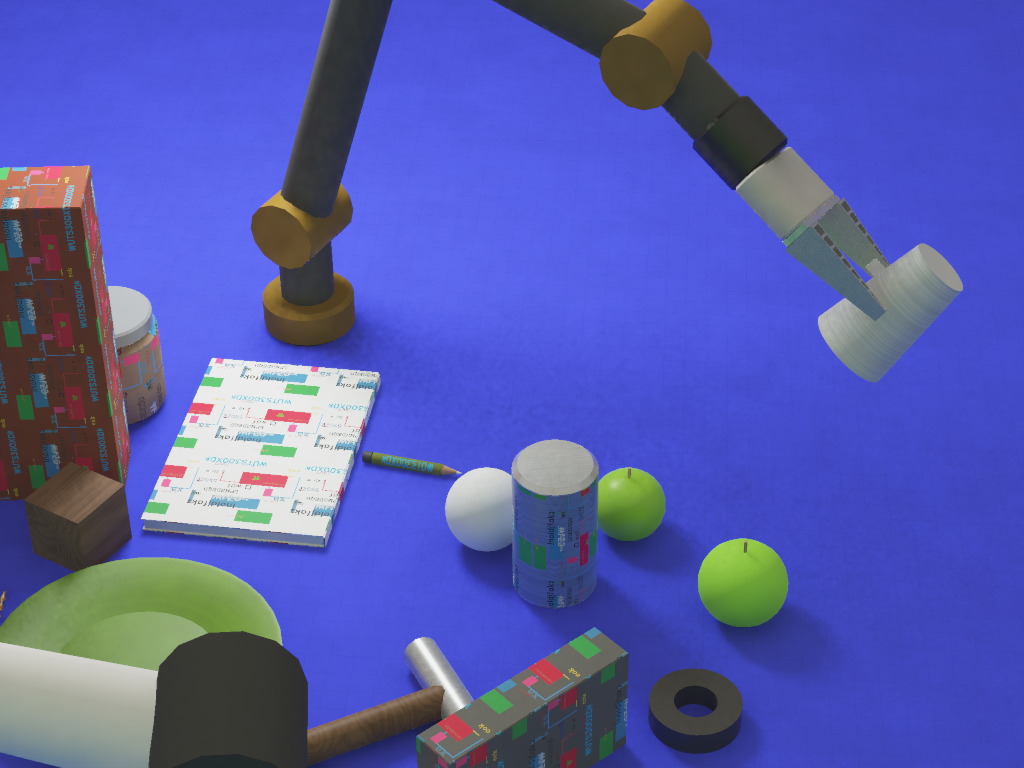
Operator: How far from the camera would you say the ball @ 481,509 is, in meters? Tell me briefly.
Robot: Estimated at 1.73 metres.
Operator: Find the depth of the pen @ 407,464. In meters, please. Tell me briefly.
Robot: Estimated at 1.85 metres.
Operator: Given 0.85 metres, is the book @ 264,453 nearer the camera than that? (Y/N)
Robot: N
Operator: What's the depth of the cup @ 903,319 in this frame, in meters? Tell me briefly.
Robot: Roughly 1.66 metres from the viewpoint.
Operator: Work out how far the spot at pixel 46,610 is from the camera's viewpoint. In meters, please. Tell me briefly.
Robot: About 1.70 metres.
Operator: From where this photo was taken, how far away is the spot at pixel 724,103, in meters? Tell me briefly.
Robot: It's roughly 1.68 metres from the lens.
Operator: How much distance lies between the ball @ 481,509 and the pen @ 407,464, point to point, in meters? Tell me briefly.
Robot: Around 0.14 metres, point to point.
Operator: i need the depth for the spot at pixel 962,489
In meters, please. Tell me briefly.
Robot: Its depth is about 1.83 metres.
